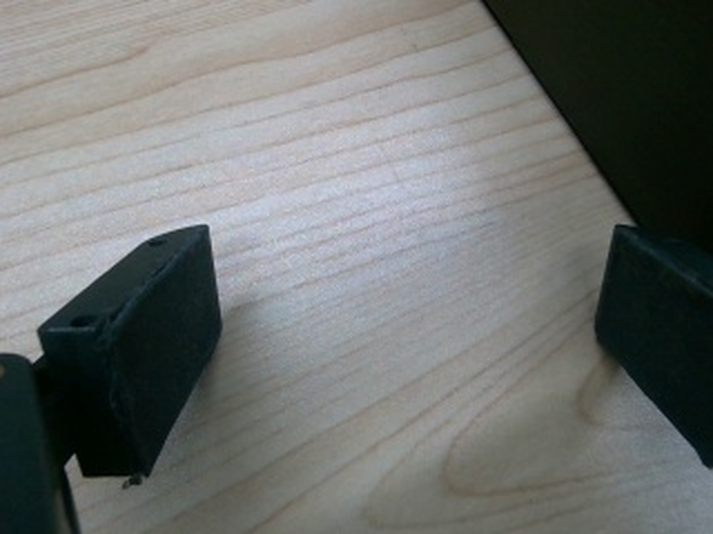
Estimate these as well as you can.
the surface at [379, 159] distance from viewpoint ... 11.8cm
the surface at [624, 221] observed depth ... 11.0cm
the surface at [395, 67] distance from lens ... 13.0cm
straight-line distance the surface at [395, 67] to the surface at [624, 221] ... 7.1cm
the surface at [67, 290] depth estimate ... 10.5cm
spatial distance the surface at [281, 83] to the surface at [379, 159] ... 3.5cm
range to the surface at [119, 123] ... 12.3cm
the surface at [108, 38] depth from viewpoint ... 13.6cm
